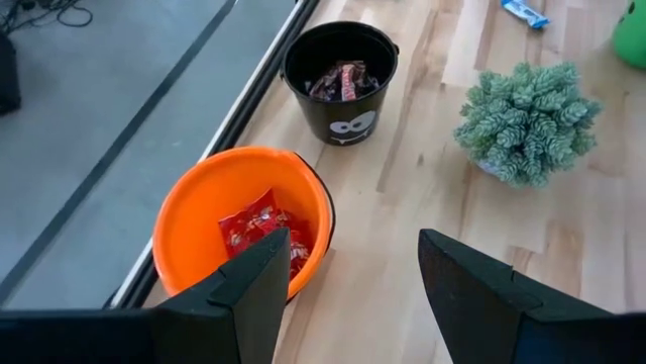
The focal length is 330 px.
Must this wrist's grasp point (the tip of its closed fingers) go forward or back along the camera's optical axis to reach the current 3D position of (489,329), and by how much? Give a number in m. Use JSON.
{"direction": "back", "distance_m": 0.041}

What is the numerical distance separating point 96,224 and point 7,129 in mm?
914

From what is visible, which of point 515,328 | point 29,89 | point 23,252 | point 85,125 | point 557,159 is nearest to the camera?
point 515,328

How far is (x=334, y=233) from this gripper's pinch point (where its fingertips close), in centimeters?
32.7

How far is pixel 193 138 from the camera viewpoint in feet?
5.239

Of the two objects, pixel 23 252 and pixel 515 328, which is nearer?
pixel 515 328

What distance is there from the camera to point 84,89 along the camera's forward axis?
1.850 m

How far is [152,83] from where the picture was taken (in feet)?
5.953

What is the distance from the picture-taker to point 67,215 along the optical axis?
4.821ft

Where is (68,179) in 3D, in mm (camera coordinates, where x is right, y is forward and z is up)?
(-1250, 1569, 29)

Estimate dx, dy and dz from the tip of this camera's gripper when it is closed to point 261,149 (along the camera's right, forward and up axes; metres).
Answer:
(-0.077, 0.231, 0.057)

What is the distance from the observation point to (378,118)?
48.3 cm

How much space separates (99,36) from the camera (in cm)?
205.1

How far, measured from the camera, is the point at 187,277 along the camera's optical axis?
309mm

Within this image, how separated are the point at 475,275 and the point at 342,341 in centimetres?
34.2

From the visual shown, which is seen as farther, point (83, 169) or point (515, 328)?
point (83, 169)

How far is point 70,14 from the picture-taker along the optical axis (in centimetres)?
218.1

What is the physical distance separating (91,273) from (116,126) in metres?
0.771

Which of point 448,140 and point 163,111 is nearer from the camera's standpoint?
point 448,140

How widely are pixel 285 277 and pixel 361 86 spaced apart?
405mm

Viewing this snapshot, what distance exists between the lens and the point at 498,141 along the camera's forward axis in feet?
1.163

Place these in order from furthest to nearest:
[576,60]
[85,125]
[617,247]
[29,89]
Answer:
[29,89], [85,125], [576,60], [617,247]

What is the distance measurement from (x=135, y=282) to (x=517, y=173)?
19.17 inches

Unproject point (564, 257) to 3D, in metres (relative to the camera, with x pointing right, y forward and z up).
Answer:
(0.291, 0.394, -0.087)

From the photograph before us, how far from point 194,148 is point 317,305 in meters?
1.364

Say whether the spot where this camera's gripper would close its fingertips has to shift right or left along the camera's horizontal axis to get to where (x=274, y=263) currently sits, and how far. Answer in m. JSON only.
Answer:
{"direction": "left", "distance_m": 0.023}

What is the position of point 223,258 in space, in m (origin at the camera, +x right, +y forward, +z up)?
(-0.121, 0.384, -0.086)
